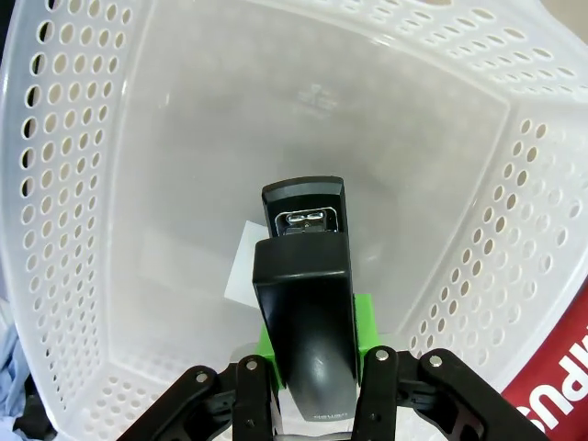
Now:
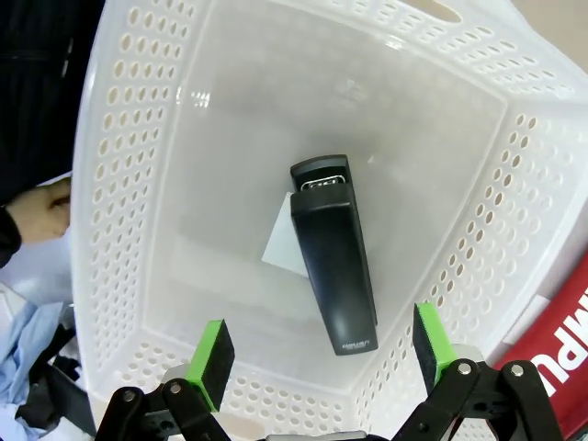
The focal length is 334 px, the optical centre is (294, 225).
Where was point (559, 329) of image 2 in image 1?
[565, 357]
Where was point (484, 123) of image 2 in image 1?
[483, 131]
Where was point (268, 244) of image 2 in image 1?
[232, 279]
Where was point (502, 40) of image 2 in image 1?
[507, 28]
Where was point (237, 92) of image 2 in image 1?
[184, 106]
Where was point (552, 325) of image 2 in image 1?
[557, 353]
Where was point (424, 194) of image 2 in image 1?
[412, 218]
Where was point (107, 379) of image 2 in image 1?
[75, 418]
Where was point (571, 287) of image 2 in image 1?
[578, 310]
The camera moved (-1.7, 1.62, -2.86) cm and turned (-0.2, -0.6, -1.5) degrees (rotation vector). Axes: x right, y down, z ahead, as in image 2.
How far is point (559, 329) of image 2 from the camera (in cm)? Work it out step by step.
Same point in image 1: (565, 357)
Lens distortion: too large to triangulate
Depth by eye ≈ 19.1 cm
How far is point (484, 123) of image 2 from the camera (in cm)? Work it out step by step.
Same point in image 1: (483, 131)
Lens distortion: too large to triangulate
Depth by eye ≈ 16.9 cm
